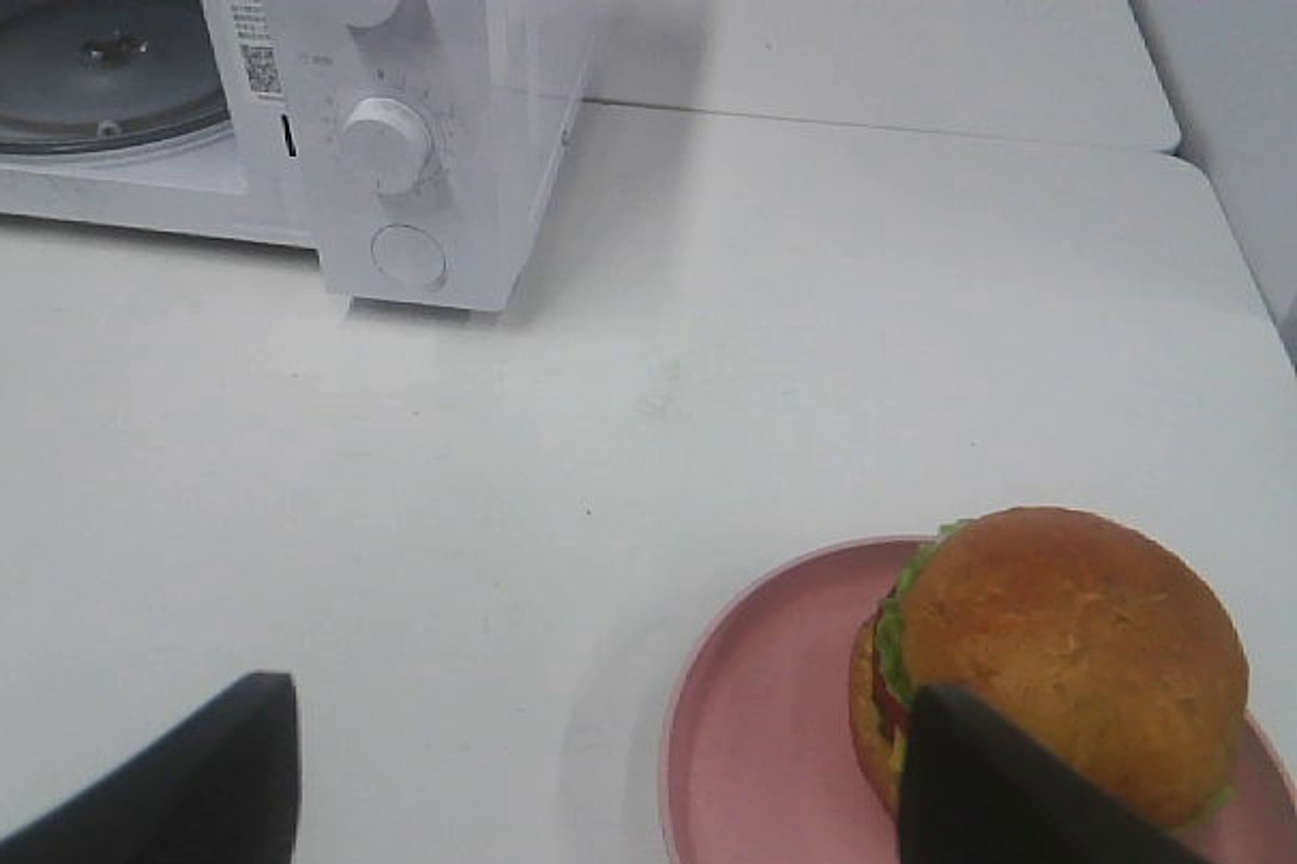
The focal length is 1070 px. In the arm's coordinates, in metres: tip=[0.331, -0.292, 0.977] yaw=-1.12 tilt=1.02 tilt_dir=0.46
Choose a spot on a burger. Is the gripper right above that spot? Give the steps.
Burger: pixel (1051, 667)
Going straight down, the gripper lands: below the picture
Error right in the picture ≈ 0.117 m
Error up in the picture ≈ 0.084 m
Picture right, in the arm's axes = (cos(yaw), sin(yaw)) = (cos(-1.12), sin(-1.12)) = (0.436, -0.900)
Picture up, in the arm's axes = (-sin(yaw), cos(yaw)) = (0.900, 0.436)
Move = error right × picture right + error up × picture up = 0.117 × (0.436, -0.900) + 0.084 × (0.900, 0.436) = (0.127, -0.069) m
Target = tip + move = (0.331, -0.292) + (0.127, -0.069) = (0.458, -0.361) m
Length of the move = √(0.127² + (-0.069)²) = 0.145 m
Lined up (within 0.02 m)? 0.145 ≥ 0.02, so no
